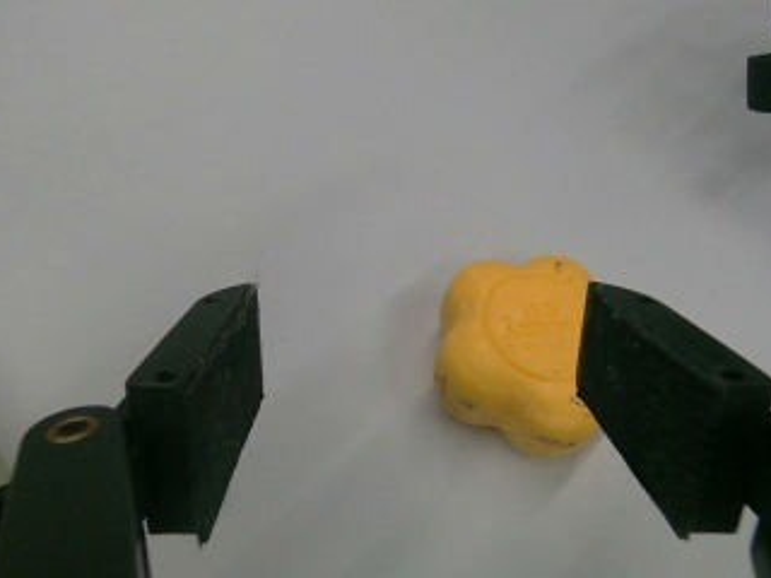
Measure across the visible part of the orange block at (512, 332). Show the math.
Actual size ≈ 5.7 cm
Opposite edges: (508, 266), (519, 448)
Apparent size = sqrt((519 - 508)^2 + (448 - 266)^2) = 182 px
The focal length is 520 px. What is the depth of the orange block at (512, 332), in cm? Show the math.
Depth = focal length * actual size / apparent size = 520 * 5.7 / 182 = 16.3 cm
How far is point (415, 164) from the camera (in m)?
0.24
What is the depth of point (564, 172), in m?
0.24
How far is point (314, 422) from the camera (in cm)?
17.1
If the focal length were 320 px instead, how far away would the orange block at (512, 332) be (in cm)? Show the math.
Depth = focal length * actual size / apparent size = 320 * 5.7 / 182 = 10.0 cm
